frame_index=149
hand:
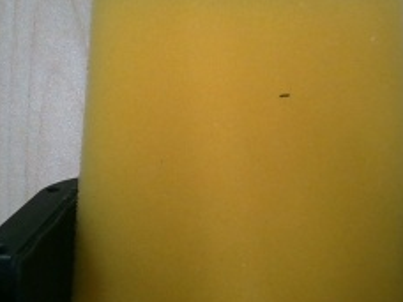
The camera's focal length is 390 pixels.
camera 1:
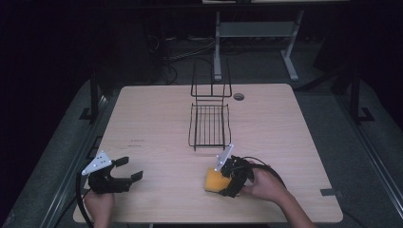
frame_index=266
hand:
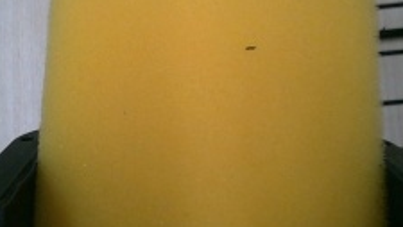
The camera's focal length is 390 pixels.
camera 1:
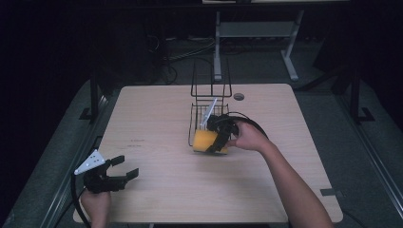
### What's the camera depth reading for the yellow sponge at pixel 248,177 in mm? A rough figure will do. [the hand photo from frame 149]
68

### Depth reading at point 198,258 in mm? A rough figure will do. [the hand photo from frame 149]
66

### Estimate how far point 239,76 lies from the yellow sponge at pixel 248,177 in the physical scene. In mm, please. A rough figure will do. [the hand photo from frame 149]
19

